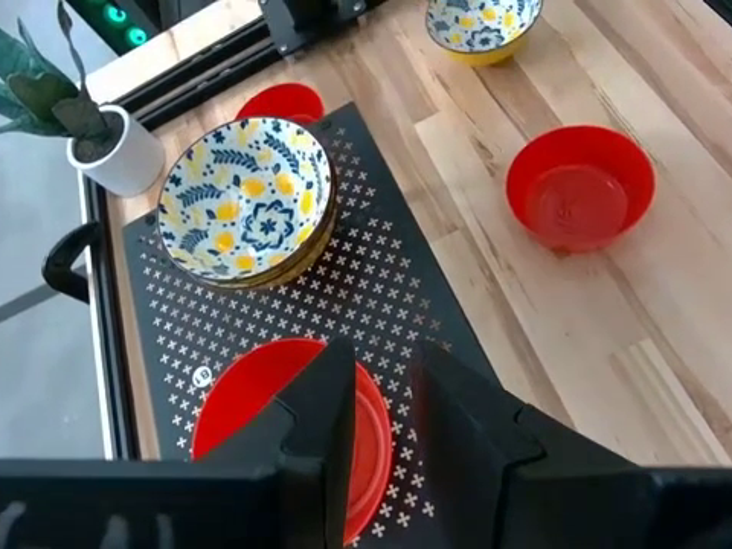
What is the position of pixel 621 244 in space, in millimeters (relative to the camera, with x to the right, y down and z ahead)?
(231, -27, 455)

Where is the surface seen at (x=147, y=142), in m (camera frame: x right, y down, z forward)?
(-0.285, -0.172, 0.632)

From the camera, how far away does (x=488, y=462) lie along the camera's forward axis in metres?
0.066

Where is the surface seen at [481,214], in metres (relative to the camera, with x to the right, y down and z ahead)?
(0.116, -0.061, 0.506)

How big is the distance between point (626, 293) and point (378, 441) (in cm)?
29.0

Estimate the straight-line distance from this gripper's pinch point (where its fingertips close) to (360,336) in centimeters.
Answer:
22.2

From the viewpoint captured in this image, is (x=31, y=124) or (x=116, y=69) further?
(x=116, y=69)

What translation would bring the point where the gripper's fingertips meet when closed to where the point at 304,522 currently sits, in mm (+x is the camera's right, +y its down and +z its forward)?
(-10, -2, -74)

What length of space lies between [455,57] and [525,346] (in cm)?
32.3

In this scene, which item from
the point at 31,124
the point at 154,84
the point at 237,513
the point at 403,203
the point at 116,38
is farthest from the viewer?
the point at 116,38

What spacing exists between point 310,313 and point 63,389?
165.2 centimetres

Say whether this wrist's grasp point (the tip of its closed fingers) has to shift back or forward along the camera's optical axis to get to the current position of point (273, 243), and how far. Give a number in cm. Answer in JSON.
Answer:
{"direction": "forward", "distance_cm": 21.8}

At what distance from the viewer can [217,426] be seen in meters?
0.289

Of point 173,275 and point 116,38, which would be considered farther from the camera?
point 116,38

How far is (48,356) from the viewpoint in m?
1.693

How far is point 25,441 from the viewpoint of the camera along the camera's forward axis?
5.217 feet

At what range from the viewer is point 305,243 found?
0.291 m

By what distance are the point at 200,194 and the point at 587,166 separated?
36.5cm

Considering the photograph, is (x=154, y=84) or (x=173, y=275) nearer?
(x=173, y=275)

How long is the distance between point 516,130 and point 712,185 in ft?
0.609

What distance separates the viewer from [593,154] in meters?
0.475

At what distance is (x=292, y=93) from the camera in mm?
587

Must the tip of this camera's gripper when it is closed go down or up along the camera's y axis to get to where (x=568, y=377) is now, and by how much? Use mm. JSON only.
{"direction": "down", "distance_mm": 68}

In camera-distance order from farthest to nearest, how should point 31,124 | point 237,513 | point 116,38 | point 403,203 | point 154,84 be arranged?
point 116,38
point 154,84
point 31,124
point 403,203
point 237,513

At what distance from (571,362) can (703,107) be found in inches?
11.06

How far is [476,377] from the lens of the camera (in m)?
0.086

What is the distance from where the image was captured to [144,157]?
0.626 meters
